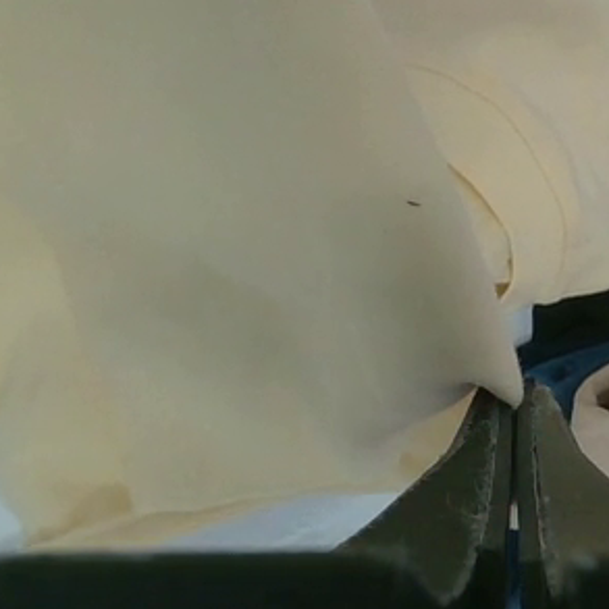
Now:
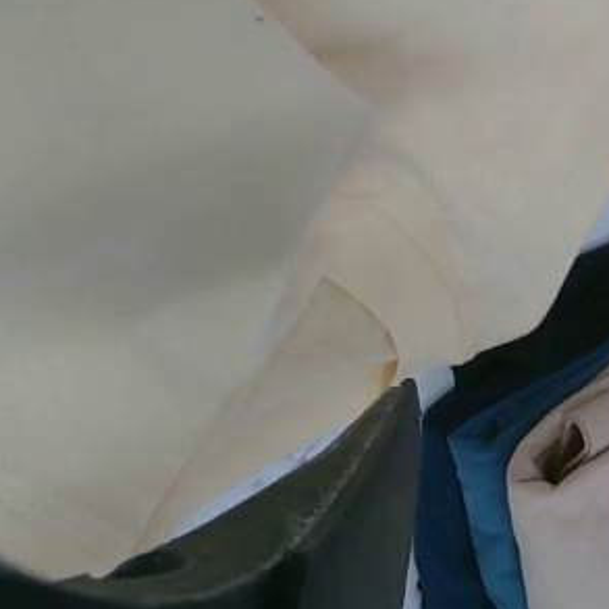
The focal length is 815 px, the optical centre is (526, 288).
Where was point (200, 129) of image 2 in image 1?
[431, 55]
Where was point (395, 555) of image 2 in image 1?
on the gripper
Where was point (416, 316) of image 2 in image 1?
[534, 246]
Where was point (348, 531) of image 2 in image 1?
on the gripper
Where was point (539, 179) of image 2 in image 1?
out of view
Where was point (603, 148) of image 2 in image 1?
out of view
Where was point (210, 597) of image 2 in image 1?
on the gripper
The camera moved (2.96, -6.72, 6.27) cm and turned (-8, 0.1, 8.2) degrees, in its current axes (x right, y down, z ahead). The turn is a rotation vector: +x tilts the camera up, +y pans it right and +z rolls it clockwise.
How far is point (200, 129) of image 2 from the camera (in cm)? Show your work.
Same point in image 1: (431, 55)
Lens distortion: small
Corrected for the turn = (431, 55) rotated by (8, -0.1, -8.2) degrees = (382, -56)
Disparity in y = -56 − 129 = -185 px
Pixels from centre = -56 − 288 = -344 px
Depth = (focal length × move down − pixels from centre × move ahead) ÷ disparity = (815 × (-6.72) − (-344) × 6.27) ÷ (-185) = (-5476.8 − (-2156.88)) ÷ (-185) = -3319.92 ÷ (-185) = 17.9 cm
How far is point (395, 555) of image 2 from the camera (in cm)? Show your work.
Same point in image 1: it moves with the camera, so can't triangulate
Estimated depth ≈ 12.1 cm
